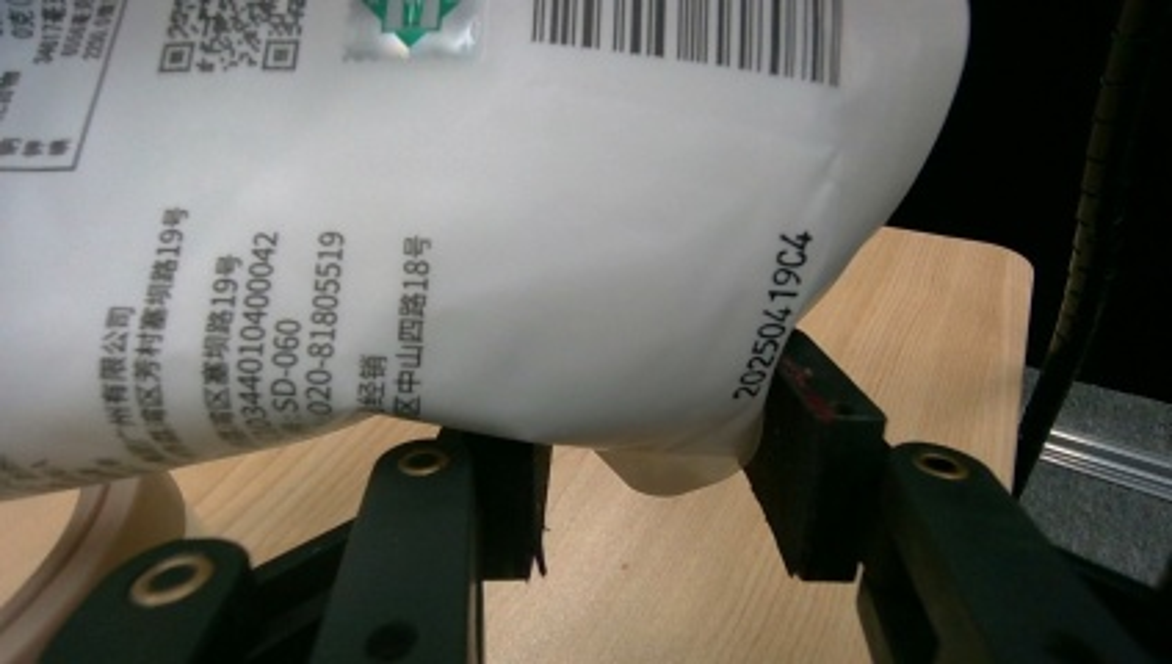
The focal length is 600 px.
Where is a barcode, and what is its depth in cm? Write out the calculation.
Location: (775, 37)
Edge pixels: (537, 42), (838, 42)
Span in pixels = 838 - 537 = 301 px
Actual span ~ 3.0 cm
Depth = focal length * actual span / span in pixels = 600 * 3.0 / 301 = 6.0 cm
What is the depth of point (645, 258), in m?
0.060
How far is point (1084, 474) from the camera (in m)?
0.881
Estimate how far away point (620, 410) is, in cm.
6.6
